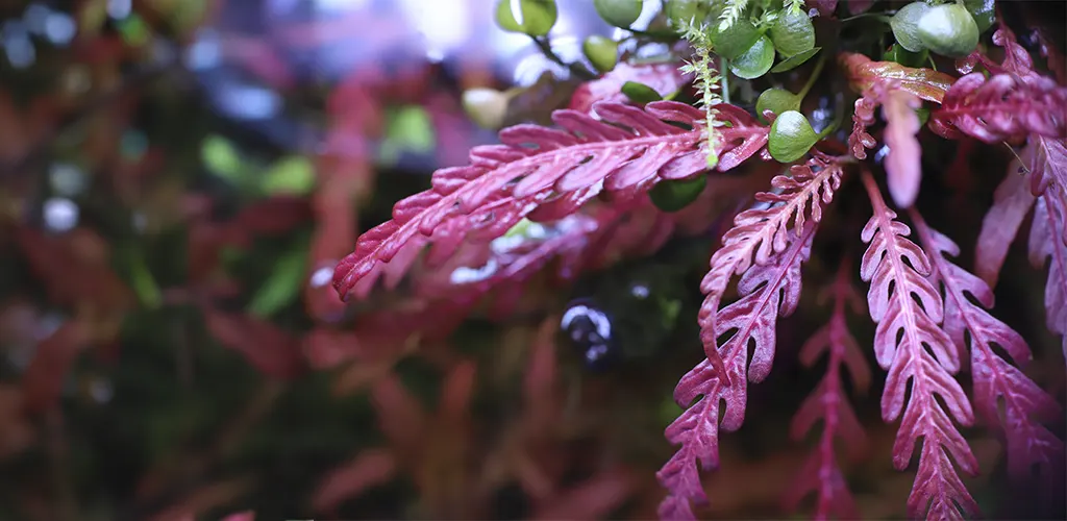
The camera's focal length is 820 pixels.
the out-of-focus leaf at column 256, row 342 physical width (millimeters):
8
the out-of-focus leaf at column 256, row 342 distance from lens (millimeters):
151
